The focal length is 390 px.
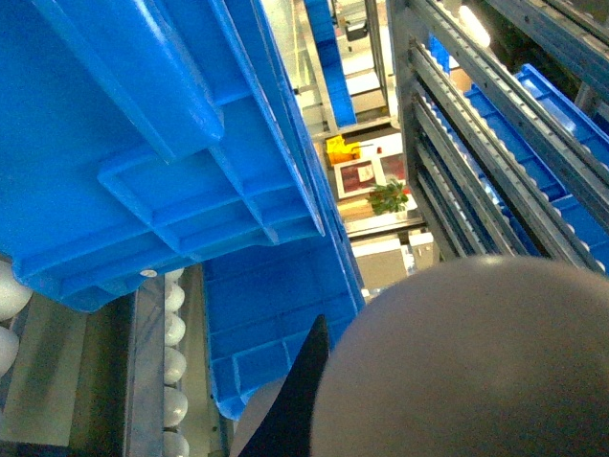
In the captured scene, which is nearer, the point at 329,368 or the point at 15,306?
the point at 329,368

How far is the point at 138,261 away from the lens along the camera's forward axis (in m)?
0.224

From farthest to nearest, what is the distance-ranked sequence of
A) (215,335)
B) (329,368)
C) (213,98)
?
(215,335) → (213,98) → (329,368)

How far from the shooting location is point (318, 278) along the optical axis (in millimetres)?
467

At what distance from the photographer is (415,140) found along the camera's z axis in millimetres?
1211

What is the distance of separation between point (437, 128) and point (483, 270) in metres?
1.067

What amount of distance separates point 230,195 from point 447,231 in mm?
1097

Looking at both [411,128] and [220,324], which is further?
[411,128]

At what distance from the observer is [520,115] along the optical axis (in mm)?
609

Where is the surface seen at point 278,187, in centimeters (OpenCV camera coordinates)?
(-1.3, -2.1, 19.4)

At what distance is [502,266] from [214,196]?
0.154 meters

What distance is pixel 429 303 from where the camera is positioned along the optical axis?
2.65 inches

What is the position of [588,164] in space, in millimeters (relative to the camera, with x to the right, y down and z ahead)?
(406, -92, 539)

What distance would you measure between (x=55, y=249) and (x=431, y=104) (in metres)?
1.018

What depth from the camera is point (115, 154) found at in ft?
0.539

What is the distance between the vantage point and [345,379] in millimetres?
69

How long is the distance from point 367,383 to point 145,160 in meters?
0.134

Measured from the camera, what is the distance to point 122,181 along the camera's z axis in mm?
179

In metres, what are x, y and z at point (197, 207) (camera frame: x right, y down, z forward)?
(-0.054, -0.011, 0.196)

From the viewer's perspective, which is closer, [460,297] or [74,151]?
[460,297]

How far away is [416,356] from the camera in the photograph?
6.2 centimetres

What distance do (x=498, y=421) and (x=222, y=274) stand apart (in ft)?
1.516

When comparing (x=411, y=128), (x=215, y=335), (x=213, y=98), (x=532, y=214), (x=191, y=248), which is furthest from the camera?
(x=411, y=128)
